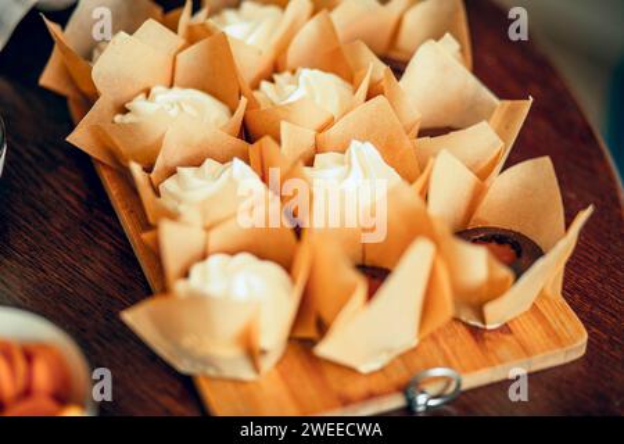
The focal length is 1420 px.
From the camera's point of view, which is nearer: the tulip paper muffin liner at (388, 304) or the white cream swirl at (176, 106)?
the tulip paper muffin liner

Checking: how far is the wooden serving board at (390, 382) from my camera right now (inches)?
28.1 in

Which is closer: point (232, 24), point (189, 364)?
point (189, 364)

